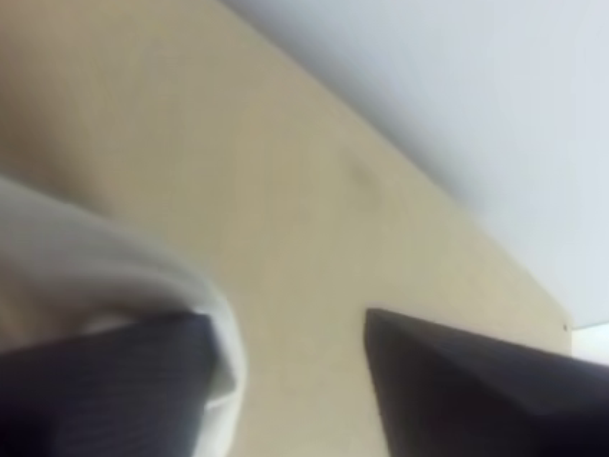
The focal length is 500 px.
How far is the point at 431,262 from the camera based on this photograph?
0.309 metres

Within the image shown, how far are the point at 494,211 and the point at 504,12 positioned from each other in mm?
255

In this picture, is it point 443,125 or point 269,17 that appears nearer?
point 269,17

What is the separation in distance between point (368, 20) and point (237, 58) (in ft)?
0.535

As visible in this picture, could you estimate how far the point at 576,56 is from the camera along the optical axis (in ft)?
1.098

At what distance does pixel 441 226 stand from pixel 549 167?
20.0 cm

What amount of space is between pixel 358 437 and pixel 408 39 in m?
0.294

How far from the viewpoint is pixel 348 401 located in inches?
9.28

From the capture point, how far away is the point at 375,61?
0.394m

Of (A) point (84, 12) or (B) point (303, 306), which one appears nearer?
(A) point (84, 12)

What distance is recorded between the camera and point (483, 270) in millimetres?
350

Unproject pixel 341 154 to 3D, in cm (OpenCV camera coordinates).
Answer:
(2.1, -4.2, 27.8)

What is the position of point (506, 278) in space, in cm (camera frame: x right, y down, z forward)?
(16.2, 4.2, 37.4)

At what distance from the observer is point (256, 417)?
201 mm

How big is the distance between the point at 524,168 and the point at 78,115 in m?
0.416

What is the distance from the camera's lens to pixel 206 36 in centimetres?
23.5

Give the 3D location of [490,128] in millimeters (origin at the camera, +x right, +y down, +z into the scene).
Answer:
(172, -90, 426)

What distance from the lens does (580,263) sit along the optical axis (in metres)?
0.569

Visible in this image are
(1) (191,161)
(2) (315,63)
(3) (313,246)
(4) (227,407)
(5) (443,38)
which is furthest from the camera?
(2) (315,63)

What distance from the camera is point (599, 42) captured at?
31.6cm

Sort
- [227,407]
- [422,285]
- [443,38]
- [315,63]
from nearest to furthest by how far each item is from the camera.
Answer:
[227,407], [422,285], [443,38], [315,63]

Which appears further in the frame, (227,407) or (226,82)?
(226,82)

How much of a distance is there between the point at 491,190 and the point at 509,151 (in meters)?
0.063
